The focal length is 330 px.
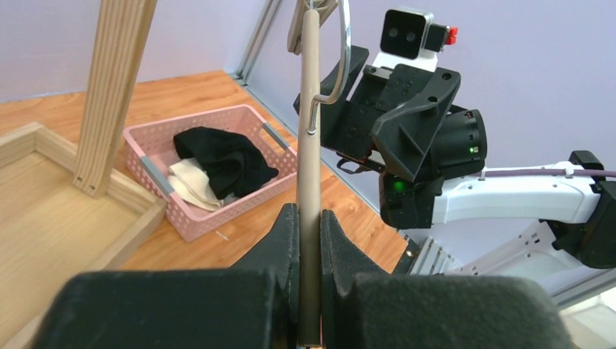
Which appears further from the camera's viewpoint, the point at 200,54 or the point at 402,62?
the point at 200,54

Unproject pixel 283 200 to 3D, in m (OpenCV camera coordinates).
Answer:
(-0.054, 0.056, 0.721)

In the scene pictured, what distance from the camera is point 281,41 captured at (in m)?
0.92

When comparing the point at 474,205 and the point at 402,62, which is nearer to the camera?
the point at 402,62

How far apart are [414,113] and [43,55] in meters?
0.62

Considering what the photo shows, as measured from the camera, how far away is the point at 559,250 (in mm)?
403

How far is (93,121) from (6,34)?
23.6 cm

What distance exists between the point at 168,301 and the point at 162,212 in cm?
54.0

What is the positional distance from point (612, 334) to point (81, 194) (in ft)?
7.17

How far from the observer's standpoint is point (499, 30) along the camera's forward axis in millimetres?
644

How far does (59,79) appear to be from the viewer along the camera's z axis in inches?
23.80

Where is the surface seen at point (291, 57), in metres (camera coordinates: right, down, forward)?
(-0.045, -0.327, 0.923)

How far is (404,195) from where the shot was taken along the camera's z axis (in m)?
0.37

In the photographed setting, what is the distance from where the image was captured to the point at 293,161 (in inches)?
28.24

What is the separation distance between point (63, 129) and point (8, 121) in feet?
0.23

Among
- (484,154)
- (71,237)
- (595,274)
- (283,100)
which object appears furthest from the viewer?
(283,100)

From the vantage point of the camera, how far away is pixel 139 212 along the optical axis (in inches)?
20.81

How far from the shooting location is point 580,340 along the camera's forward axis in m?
1.61

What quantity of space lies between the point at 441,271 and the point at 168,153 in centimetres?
69.4

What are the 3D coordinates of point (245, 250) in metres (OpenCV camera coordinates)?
(-0.113, 0.136, 0.595)

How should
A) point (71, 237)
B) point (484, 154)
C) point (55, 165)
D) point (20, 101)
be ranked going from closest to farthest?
point (484, 154), point (71, 237), point (55, 165), point (20, 101)

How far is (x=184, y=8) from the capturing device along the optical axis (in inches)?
27.47

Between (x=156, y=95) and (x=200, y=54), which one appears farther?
(x=200, y=54)
